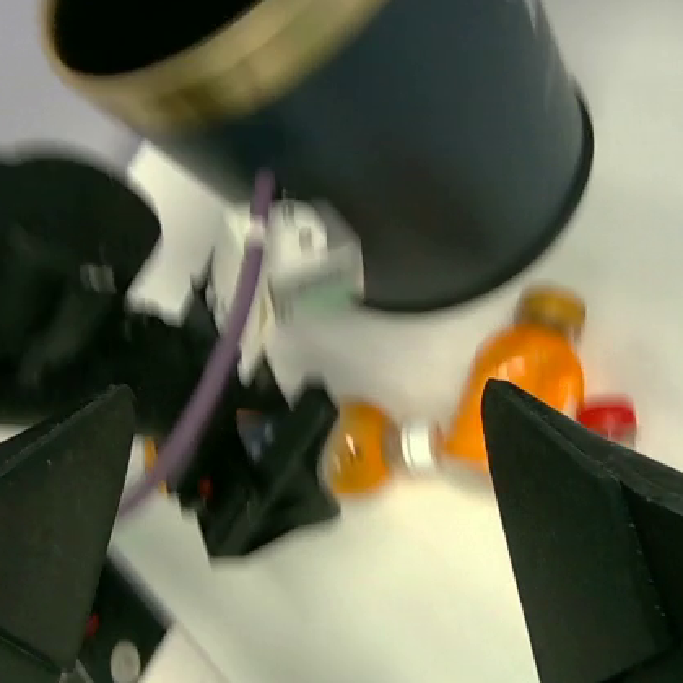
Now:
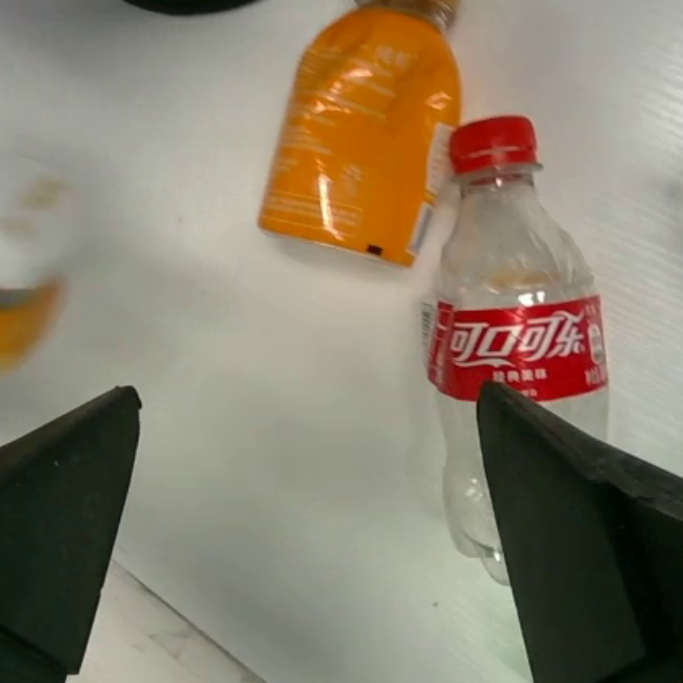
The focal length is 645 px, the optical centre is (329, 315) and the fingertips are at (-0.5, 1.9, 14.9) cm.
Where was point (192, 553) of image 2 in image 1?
out of view
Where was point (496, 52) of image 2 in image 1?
[608, 356]
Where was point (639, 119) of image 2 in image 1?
out of view
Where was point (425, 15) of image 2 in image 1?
[560, 333]
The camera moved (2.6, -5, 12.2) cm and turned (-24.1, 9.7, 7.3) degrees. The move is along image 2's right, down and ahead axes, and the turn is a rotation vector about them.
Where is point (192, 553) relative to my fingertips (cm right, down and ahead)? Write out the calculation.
Match in image 1: out of view, so can't triangulate
Depth by eye ≈ 33.6 cm
Right of the camera = (x − centre x) × depth ÷ focal length = (192 − 329) × 33.6 ÷ 645 = -7.1 cm
Down from the camera = (y − centre y) × depth ÷ focal length = (553 − 315) × 33.6 ÷ 645 = 12.4 cm
From the fingertips = (right, down, depth) − fingertips = (-7.1, 12.4, 33.6) − (-0.5, 1.9, 14.9) = (-6.6, 10.5, 18.7) cm
Would closing now pinch that exact spot? no
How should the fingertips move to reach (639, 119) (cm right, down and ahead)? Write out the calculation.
Match in image 1: out of view, so can't triangulate
Depth by eye ≈ 23.7 cm
Right of the camera = (x − centre x) × depth ÷ focal length = (639 − 329) × 23.7 ÷ 645 = 11.4 cm
Down from the camera = (y − centre y) × depth ÷ focal length = (119 − 315) × 23.7 ÷ 645 = -7.2 cm
From the fingertips = (right, down, depth) − fingertips = (11.4, -7.2, 23.7) − (-0.5, 1.9, 14.9) = (11.9, -9.1, 8.8) cm
Would closing now pinch that exact spot? no
